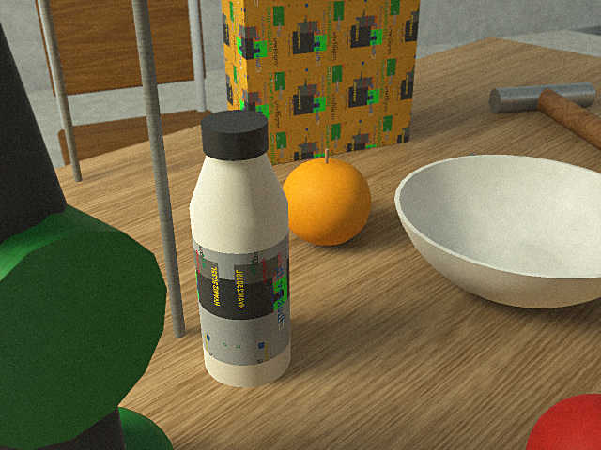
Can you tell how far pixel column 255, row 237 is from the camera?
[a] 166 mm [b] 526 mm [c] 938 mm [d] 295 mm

[d]

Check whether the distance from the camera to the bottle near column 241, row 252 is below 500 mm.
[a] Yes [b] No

[a]

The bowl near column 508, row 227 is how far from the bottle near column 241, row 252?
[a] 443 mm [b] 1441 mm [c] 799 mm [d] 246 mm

[d]

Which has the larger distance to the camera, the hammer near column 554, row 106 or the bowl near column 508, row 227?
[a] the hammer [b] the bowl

[a]

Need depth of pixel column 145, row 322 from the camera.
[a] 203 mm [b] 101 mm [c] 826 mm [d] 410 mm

[a]

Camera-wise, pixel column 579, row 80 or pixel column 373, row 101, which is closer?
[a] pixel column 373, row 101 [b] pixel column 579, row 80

[a]

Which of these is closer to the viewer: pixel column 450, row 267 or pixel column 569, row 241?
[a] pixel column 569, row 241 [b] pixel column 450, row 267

[b]

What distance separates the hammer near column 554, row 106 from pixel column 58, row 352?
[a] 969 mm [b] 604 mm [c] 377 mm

[b]

